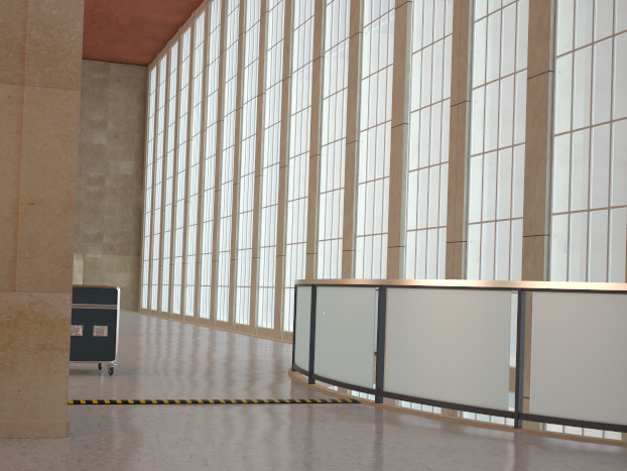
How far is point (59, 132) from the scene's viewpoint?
894 centimetres

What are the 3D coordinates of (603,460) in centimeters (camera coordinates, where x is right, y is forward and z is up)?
(284, 888, -221)

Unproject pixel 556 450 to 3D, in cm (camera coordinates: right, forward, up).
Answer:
(252, 936, -223)

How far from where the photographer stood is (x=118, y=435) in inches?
356

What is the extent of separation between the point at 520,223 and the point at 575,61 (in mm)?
3700

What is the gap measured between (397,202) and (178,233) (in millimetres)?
28636

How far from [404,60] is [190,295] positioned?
2642 centimetres

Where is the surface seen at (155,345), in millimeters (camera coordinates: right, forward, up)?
(-4185, 23372, -2915)

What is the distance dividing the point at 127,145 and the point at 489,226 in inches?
1789

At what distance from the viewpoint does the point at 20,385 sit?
8669mm

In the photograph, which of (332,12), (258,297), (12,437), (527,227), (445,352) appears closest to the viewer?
(12,437)

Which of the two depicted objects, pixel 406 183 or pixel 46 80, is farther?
pixel 406 183

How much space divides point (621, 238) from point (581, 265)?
4.13ft

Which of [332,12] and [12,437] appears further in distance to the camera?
[332,12]

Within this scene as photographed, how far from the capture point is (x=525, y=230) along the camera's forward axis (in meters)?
19.9

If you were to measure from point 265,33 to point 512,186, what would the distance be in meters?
20.2

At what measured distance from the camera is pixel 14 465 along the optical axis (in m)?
7.31

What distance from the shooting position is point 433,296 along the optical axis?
1176 cm

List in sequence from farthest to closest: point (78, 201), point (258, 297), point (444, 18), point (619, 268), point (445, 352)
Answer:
point (78, 201) → point (258, 297) → point (444, 18) → point (619, 268) → point (445, 352)

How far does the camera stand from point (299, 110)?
112 ft

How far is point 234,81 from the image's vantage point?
43.0m

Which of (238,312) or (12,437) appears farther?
(238,312)

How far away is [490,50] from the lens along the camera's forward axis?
22.0 m
